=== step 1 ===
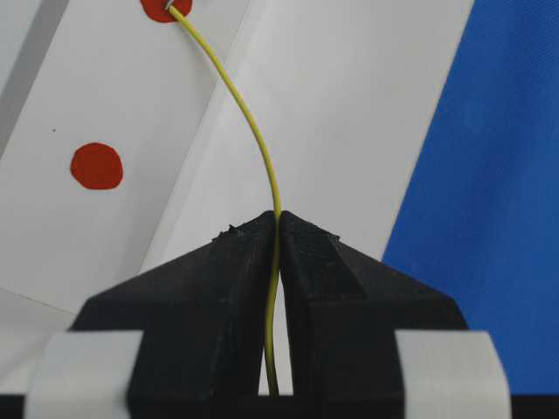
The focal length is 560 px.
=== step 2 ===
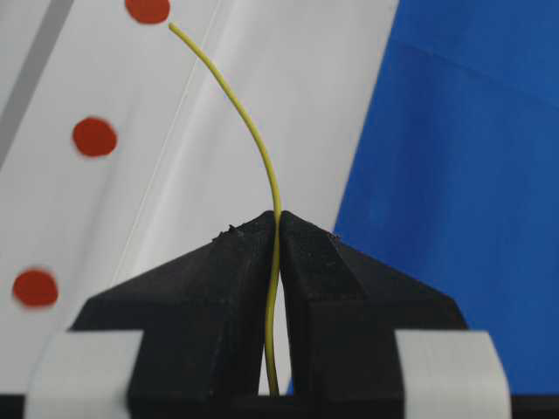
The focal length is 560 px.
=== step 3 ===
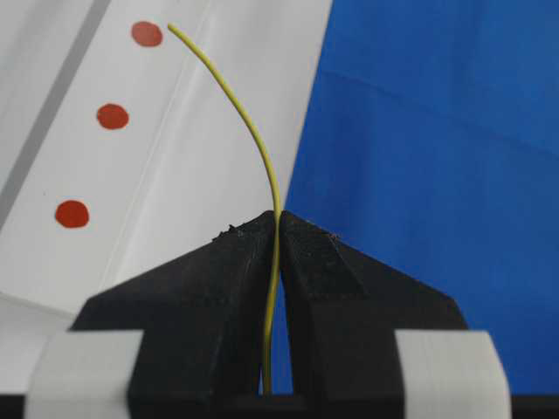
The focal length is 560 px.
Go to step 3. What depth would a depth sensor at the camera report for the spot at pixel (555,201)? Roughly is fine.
The distance between the camera and the spot at pixel (555,201) comes out to 42 centimetres.
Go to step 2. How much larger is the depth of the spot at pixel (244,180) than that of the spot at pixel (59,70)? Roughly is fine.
The front-to-back separation from the spot at pixel (59,70) back to the spot at pixel (244,180) is 3 centimetres.
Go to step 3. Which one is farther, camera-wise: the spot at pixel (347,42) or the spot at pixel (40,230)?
Of the spot at pixel (347,42) and the spot at pixel (40,230), the one with the larger depth is the spot at pixel (347,42).
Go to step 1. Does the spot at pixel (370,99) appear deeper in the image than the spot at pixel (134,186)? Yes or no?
yes
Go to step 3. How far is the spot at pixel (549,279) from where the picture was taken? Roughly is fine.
Judging by eye, the spot at pixel (549,279) is 39 centimetres from the camera.
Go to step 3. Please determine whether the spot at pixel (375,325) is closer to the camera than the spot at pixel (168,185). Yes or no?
yes
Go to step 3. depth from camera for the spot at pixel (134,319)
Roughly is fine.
The depth at the spot at pixel (134,319) is 7 centimetres.
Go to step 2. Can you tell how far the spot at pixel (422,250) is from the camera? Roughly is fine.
Judging by eye, the spot at pixel (422,250) is 28 centimetres from the camera.
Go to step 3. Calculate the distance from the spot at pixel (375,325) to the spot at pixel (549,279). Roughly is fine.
From the spot at pixel (375,325) to the spot at pixel (549,279) it is 37 centimetres.
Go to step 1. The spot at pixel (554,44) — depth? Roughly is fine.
The picture puts the spot at pixel (554,44) at a depth of 24 centimetres.
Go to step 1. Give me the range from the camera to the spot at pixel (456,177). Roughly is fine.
Judging by eye, the spot at pixel (456,177) is 24 centimetres from the camera.
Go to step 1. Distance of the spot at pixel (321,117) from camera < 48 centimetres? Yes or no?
yes
